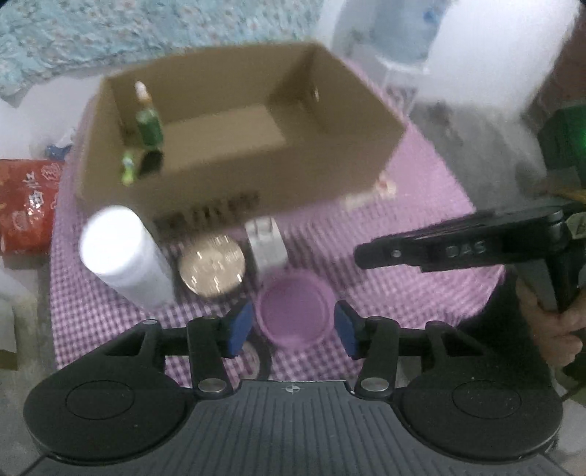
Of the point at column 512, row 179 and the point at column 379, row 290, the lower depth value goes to the point at column 379, row 290.
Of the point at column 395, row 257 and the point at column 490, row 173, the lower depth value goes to the point at column 395, row 257.
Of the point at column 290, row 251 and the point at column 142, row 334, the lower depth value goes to the point at column 142, row 334.
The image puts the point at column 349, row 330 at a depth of 100 millimeters.
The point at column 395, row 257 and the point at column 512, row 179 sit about 1649 millimeters from each other.
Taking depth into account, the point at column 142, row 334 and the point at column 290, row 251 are 198 millimeters apart.
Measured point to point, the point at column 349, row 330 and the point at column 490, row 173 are 1546 millimeters apart.
